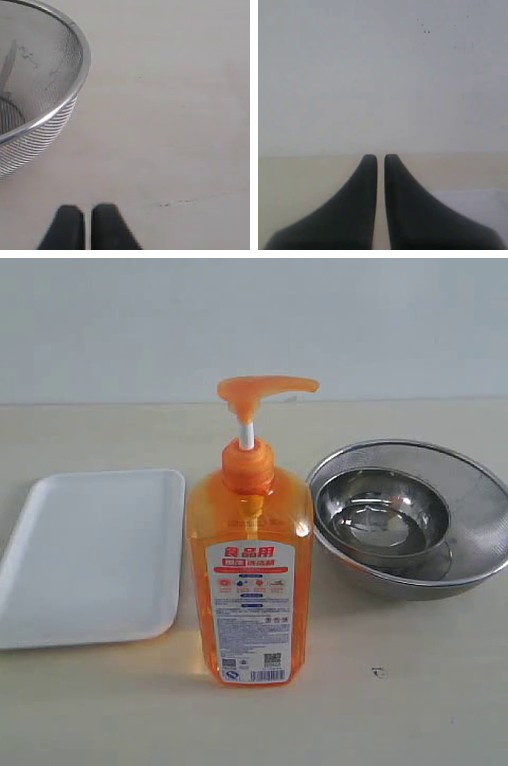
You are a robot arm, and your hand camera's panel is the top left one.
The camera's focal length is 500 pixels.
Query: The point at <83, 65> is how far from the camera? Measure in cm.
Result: 33.7 centimeters
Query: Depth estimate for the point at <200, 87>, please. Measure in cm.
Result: 46.0 centimeters
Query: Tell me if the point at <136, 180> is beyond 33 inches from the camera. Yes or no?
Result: no
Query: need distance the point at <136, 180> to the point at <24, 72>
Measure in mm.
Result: 145 millimeters
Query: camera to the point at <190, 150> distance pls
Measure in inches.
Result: 15.5 inches
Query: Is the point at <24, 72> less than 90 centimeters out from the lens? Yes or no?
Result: yes
